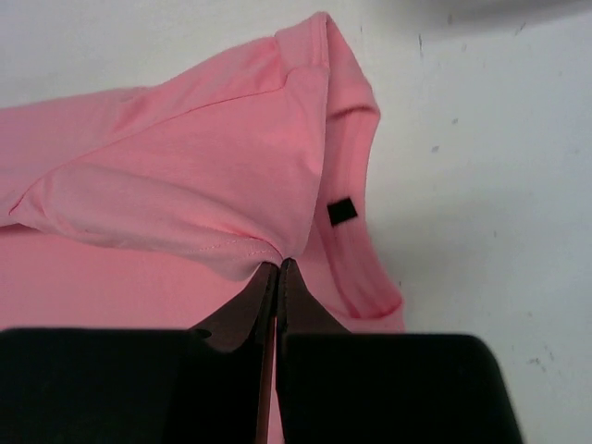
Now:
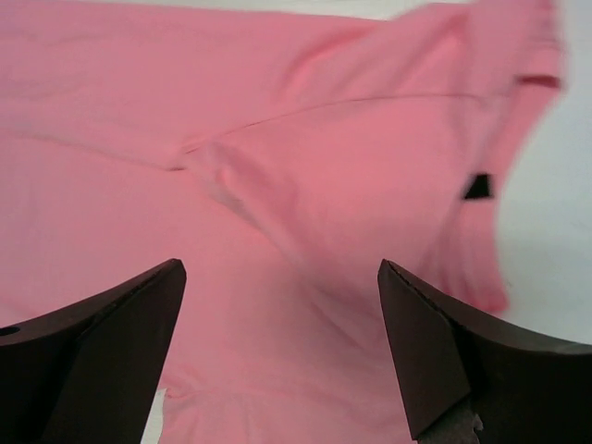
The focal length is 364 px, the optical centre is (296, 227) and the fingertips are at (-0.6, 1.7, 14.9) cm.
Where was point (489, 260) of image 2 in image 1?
[376, 266]
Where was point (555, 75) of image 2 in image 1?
[370, 104]
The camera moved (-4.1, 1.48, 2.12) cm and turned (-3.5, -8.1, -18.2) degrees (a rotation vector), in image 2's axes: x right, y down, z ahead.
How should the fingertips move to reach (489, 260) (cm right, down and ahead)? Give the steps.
In image 1: (376, 266)
Lens distortion: small
Corrected for the turn = (376, 266) rotated by (3.5, 8.1, 18.2) degrees = (417, 277)
Parallax in x = 417 - 489 = -72 px
Pixels from centre = 417 - 296 = 121 px
Depth = (focal length × move right - pixels from centre × move ahead) / parallax = (364 × (-4.1) - 121 × 2.12) / (-72) = (-1492.4 - 256.52) / (-72) = -1748.92 / (-72) = 24.3 cm
Right of the camera ≈ 13.1 cm
Down from the camera ≈ 2.2 cm
Offset = (right, down, depth) - fingertips = (13.1, 2.2, 24.3) - (-0.6, 1.7, 14.9) = (13.7, 0.5, 9.4) cm
Between the fingers? no
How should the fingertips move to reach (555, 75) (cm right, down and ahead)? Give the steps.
In image 1: (370, 104)
Lens distortion: small
Corrected for the turn = (370, 104) rotated by (3.5, 8.1, 18.2) degrees = (469, 112)
Parallax in x = 469 - 555 = -86 px
Pixels from centre = 469 - 296 = 173 px
Depth = (focal length × move right - pixels from centre × move ahead) / parallax = (364 × (-4.1) - 173 × 2.12) / (-86) = (-1492.4 - 366.76) / (-86) = -1859.16 / (-86) = 21.6 cm
Right of the camera ≈ 15.6 cm
Down from the camera ≈ -9.2 cm
Offset = (right, down, depth) - fingertips = (15.6, -9.2, 21.6) - (-0.6, 1.7, 14.9) = (16.2, -10.9, 6.7) cm
Between the fingers? no
